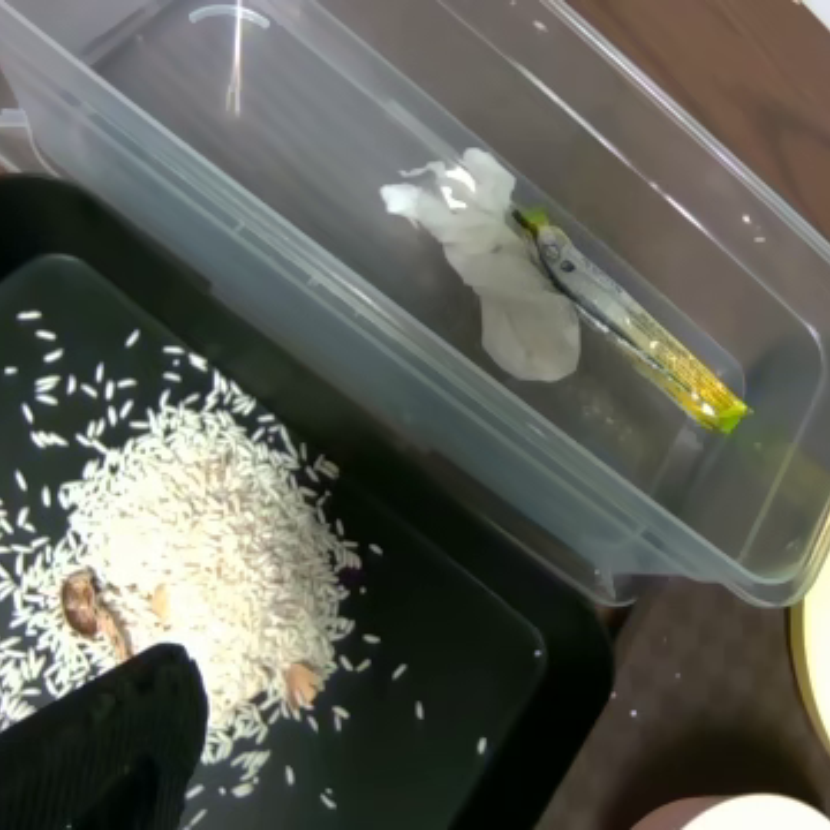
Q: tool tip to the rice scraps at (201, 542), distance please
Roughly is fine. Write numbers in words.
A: twenty centimetres
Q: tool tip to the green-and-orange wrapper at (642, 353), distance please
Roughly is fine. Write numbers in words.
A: twenty-three centimetres
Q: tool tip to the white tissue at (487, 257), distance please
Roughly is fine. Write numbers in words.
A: twenty-two centimetres
